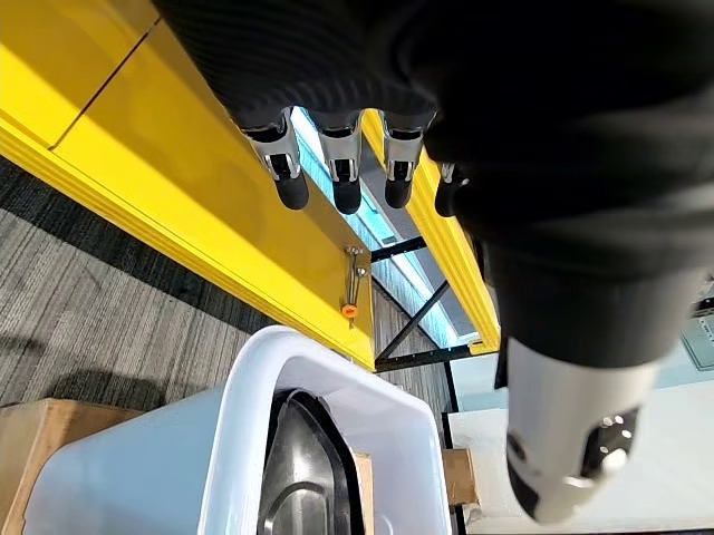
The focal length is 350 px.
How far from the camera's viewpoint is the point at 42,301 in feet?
1.656

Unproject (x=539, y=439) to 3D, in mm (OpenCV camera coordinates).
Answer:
(36, 31, 72)

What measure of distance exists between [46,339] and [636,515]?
2.159m

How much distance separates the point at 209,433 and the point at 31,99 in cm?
43.6

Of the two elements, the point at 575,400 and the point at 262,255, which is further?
the point at 262,255

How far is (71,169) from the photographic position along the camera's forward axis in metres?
0.409

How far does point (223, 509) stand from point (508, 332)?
0.605 ft

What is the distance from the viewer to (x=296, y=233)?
0.784 m

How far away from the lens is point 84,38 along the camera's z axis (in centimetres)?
46.1

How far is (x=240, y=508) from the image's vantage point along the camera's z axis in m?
0.184

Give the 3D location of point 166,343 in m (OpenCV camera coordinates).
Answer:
(-0.363, 0.103, 0.645)

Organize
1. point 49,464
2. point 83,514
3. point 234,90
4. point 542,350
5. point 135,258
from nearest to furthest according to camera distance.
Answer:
1. point 542,350
2. point 234,90
3. point 83,514
4. point 49,464
5. point 135,258

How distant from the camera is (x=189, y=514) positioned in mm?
210

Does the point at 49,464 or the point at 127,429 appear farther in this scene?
the point at 49,464

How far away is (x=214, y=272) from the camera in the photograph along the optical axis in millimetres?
565

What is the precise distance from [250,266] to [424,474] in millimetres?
433

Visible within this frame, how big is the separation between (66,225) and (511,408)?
2.317 ft

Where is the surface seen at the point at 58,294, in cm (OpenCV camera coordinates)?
(-45.6, 1.1, 52.4)

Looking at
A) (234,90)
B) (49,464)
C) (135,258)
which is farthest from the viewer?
(135,258)

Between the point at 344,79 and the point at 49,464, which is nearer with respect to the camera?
the point at 344,79

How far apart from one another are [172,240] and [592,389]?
54.6 centimetres

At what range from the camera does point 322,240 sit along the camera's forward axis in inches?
34.81

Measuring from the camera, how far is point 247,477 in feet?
0.634
